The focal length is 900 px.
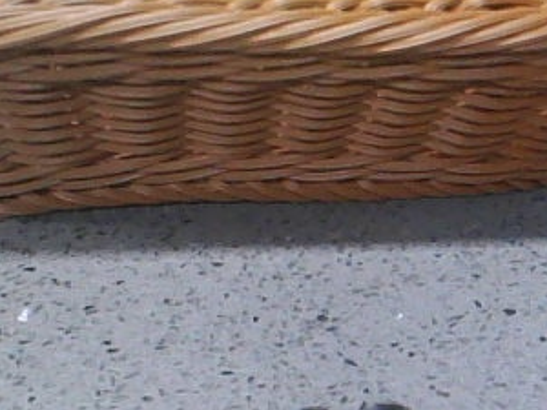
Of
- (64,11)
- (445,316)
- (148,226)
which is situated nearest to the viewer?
(64,11)

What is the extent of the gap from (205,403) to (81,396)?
0.084 ft

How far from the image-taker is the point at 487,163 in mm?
241

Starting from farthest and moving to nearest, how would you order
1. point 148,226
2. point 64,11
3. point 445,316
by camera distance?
point 148,226 > point 445,316 > point 64,11

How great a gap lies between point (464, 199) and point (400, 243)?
1.17 inches

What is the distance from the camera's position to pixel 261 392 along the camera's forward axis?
188mm

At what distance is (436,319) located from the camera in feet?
0.678

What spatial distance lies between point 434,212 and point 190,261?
0.069 metres

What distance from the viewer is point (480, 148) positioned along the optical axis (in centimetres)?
23.5

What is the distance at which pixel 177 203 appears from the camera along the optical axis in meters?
0.248

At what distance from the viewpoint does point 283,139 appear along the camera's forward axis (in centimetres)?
22.3

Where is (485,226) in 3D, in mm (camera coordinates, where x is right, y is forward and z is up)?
(57, 239, -6)

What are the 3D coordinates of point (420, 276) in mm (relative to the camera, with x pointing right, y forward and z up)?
(36, 221, -18)

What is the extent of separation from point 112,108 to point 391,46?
0.065m

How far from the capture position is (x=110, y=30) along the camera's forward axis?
182mm

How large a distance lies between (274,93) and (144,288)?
0.056 meters

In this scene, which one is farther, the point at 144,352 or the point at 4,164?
the point at 4,164

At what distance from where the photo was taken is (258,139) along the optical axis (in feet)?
0.729

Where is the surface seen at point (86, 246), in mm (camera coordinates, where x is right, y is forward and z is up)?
(-47, 232, -11)

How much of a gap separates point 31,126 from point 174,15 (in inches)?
1.87

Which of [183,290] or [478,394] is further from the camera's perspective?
[183,290]

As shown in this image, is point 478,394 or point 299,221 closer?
point 478,394

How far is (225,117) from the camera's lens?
0.213 meters
